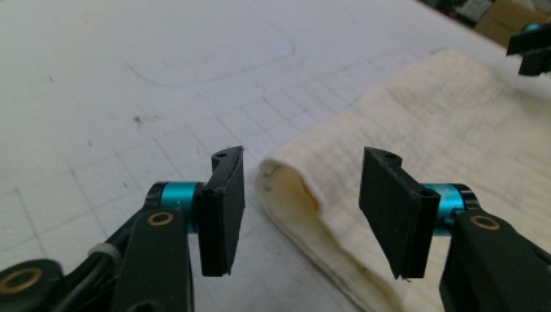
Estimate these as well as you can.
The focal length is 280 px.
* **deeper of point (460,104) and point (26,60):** point (460,104)
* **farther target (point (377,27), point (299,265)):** point (377,27)
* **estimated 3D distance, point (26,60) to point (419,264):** 8.8 inches
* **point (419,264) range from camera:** 2.8 inches
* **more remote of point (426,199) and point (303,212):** point (303,212)
